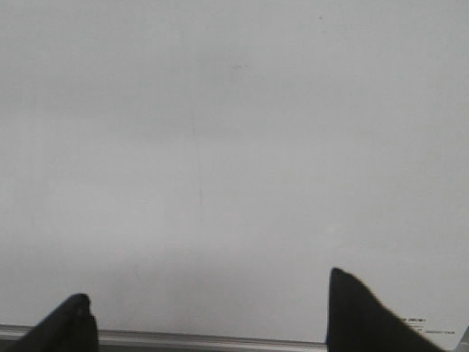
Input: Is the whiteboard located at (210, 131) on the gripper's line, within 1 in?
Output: yes
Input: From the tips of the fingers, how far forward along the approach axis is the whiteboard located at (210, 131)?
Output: 187 mm
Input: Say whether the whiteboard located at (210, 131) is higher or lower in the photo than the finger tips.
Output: higher
